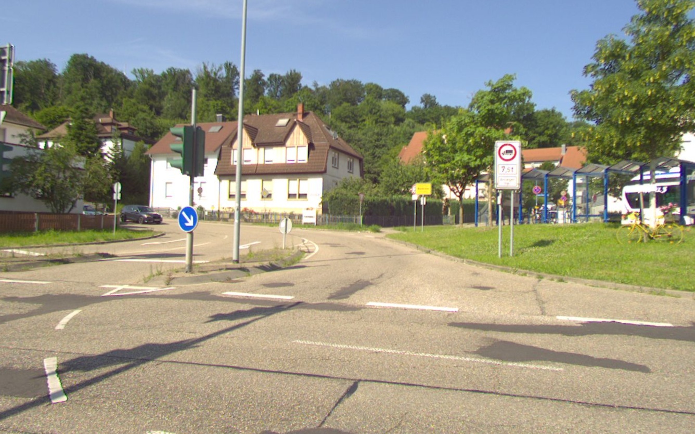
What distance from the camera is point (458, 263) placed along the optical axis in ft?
58.5

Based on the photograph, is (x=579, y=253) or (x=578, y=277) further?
(x=579, y=253)

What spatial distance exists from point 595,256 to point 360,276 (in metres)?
6.98

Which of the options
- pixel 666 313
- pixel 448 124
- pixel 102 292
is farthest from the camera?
pixel 448 124

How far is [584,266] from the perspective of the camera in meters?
14.1

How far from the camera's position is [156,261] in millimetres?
17744

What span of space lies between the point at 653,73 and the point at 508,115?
851 centimetres

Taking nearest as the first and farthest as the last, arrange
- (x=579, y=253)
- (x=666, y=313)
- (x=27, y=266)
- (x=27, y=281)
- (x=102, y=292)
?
(x=666, y=313)
(x=102, y=292)
(x=27, y=281)
(x=27, y=266)
(x=579, y=253)

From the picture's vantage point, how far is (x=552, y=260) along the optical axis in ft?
51.3

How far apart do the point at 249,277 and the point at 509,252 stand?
985 centimetres

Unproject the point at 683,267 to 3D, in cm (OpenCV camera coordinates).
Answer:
(787, 116, 1274)

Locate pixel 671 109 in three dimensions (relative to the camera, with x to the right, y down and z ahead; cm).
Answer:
(1009, -327, 1675)

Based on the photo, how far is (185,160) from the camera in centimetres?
5281

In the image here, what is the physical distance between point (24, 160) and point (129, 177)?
39.3 metres

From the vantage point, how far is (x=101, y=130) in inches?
2942

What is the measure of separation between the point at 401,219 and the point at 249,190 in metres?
14.9

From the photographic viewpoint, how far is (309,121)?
2089 inches

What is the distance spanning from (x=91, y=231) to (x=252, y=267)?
20.6m

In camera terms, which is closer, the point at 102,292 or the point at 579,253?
the point at 102,292

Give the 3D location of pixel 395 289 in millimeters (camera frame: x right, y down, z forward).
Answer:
(1007, 1496, 11188)

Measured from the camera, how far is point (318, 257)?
20032 mm

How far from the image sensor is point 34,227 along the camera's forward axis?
30.9 metres

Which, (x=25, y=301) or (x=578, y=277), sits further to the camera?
(x=578, y=277)
